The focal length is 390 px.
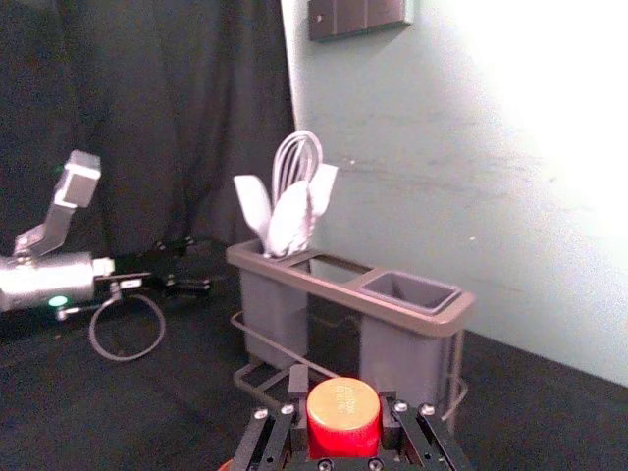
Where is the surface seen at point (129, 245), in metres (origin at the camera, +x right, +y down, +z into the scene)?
(-0.429, 0.022, 0.895)

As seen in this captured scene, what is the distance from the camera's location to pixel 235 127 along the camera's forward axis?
3.265 feet

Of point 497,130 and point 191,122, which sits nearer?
point 497,130

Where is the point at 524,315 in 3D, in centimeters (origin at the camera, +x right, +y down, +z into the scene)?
(42.6, 16.0, 77.5)

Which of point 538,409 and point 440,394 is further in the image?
point 538,409

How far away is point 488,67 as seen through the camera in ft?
2.342

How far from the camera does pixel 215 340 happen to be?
518 mm

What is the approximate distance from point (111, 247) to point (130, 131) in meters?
0.262

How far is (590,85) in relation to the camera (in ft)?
2.033

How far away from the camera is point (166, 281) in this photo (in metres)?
0.461

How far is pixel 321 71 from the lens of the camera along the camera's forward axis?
0.973 metres

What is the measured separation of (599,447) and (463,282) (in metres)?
0.504

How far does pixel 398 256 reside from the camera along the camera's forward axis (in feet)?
3.105

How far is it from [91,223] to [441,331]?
817 mm

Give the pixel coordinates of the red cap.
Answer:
[343,413]

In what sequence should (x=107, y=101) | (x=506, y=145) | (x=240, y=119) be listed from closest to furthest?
(x=506, y=145) < (x=107, y=101) < (x=240, y=119)

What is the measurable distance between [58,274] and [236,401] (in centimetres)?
23.8

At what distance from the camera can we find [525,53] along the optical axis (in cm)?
66.8
